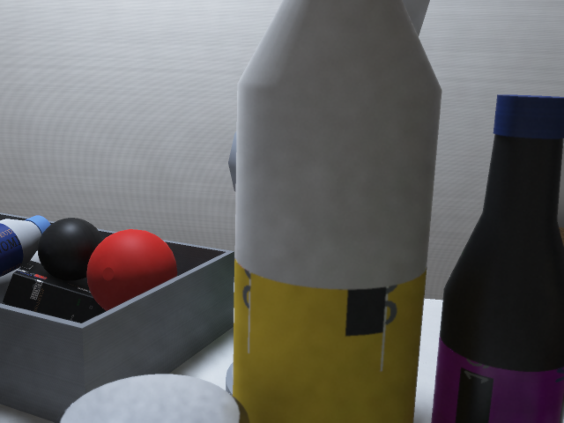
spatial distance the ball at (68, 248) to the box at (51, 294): 4.1 cm.
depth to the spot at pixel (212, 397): 24.5 cm.
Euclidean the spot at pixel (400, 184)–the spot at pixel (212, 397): 11.3 cm.
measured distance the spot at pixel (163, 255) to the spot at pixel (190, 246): 8.2 cm.
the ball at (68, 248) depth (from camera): 52.2 cm.
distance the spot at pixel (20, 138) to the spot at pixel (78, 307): 53.8 cm.
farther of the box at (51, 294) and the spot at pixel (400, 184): The box at (51, 294).
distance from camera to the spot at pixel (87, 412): 23.1 cm.
